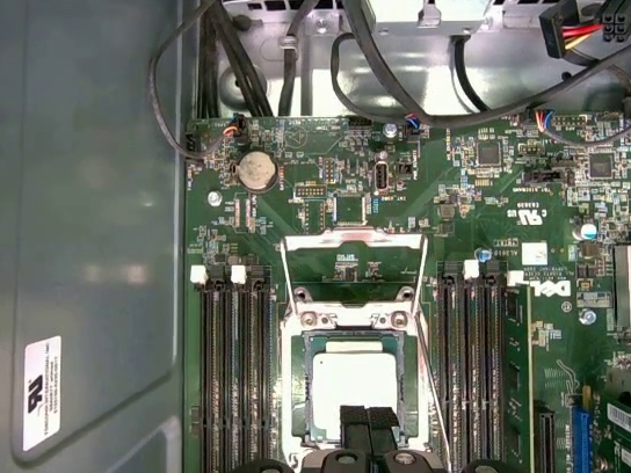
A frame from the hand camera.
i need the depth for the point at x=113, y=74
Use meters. about 0.181 meters
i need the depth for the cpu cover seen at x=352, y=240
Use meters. about 0.240 meters
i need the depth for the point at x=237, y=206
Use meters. about 0.249 meters
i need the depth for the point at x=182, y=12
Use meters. about 0.246 meters
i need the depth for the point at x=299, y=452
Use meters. about 0.237 meters
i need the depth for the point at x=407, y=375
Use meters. about 0.235 meters
